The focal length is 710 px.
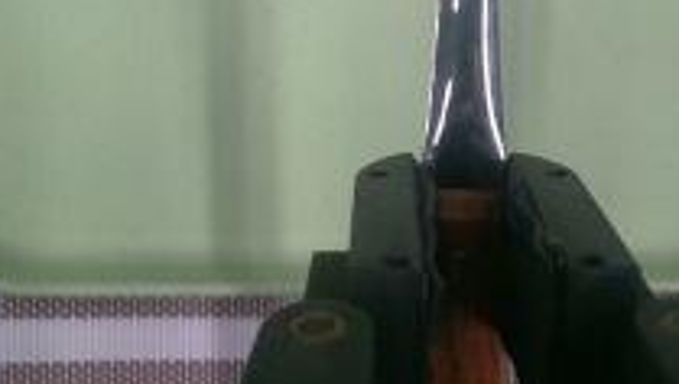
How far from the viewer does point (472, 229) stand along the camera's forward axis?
3.47 inches

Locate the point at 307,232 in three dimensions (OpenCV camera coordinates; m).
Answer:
(-0.008, 0.010, 0.184)

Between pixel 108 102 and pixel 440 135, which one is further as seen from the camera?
pixel 108 102

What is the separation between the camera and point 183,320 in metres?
0.185

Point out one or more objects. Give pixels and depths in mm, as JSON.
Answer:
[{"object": "brown wooden handle", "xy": [459, 349], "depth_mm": 89}, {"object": "tray", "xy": [115, 24], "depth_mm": 175}]

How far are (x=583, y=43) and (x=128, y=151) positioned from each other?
0.120m

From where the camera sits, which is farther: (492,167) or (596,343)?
(492,167)

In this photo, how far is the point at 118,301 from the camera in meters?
0.184

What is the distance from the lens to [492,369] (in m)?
0.090

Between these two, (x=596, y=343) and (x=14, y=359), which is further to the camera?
(x=14, y=359)

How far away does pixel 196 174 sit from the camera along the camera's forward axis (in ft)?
0.593

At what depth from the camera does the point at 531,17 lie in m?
0.180

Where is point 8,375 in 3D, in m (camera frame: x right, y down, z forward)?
(-0.083, 0.046, 0.186)

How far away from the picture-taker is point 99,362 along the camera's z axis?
7.34 inches

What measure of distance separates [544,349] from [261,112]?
4.71 inches

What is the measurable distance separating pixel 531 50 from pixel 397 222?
0.117m

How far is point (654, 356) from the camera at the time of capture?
0.061m

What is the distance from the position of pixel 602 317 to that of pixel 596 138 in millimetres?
125
